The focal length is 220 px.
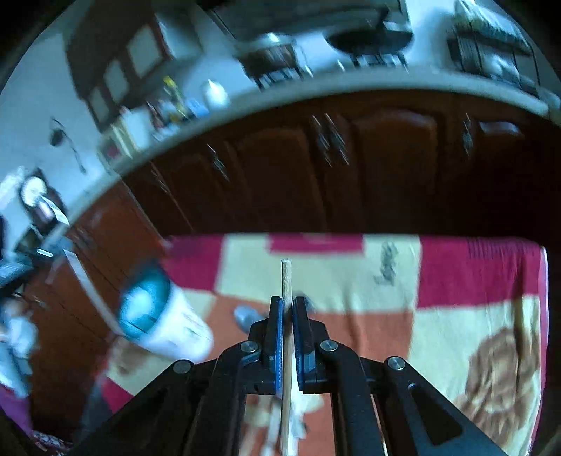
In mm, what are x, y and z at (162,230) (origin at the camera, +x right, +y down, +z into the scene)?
(-789, -121, 1265)

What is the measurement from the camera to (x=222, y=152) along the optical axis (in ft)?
2.334

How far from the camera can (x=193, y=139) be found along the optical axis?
27.38 inches

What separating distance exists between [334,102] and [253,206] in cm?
51.7

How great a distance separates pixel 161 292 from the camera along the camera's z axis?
310 mm

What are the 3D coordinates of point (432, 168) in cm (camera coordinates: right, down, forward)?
(44.7, -24.1, 49.8)

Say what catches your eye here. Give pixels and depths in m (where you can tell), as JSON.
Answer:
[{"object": "worktop", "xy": [456, 316], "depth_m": 0.213}, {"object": "chopstick", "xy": [286, 281]}, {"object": "cup", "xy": [160, 319]}]

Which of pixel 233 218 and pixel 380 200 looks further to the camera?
pixel 233 218

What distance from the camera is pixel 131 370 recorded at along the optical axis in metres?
0.312

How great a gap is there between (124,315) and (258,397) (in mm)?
241

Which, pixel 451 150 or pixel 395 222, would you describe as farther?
pixel 395 222

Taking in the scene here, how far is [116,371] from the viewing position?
0.316 metres

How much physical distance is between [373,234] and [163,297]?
28.19 inches

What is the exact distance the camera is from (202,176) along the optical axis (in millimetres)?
828

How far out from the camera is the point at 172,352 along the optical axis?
0.276 metres

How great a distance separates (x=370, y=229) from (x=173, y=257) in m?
0.660

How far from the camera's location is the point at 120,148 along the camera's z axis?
3.441 feet

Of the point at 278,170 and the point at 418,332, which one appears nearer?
the point at 418,332
